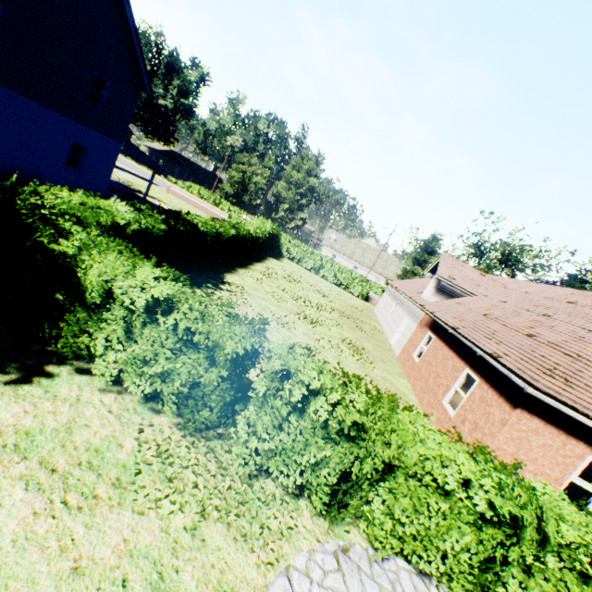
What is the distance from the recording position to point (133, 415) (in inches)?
203

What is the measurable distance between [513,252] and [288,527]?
56088 mm

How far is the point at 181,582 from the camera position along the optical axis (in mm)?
3424

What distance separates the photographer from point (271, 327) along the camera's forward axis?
40.4ft

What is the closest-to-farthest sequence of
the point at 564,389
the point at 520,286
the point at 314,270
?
the point at 564,389, the point at 520,286, the point at 314,270

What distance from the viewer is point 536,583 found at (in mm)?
4637

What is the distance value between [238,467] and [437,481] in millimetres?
3298

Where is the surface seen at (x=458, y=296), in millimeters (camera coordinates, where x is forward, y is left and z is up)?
(18344, -10060, -29)

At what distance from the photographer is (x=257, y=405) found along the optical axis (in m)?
4.95

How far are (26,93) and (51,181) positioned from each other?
13.2ft

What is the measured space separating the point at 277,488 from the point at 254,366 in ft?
7.11

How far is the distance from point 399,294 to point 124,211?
22071mm

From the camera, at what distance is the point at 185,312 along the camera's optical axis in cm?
505

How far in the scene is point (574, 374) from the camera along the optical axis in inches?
313

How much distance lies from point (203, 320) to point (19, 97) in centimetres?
1501

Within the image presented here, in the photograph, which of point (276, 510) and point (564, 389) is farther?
point (564, 389)

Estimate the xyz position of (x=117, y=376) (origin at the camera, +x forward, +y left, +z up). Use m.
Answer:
(5.79, 3.50, -1.57)

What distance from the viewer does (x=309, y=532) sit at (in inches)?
188

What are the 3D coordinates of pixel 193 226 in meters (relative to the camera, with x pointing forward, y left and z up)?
(12.62, 4.36, 2.98)

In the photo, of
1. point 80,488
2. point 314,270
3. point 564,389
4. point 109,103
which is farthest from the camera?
point 314,270

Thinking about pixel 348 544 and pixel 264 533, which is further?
pixel 348 544

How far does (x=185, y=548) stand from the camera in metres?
3.75

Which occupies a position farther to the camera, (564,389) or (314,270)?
(314,270)
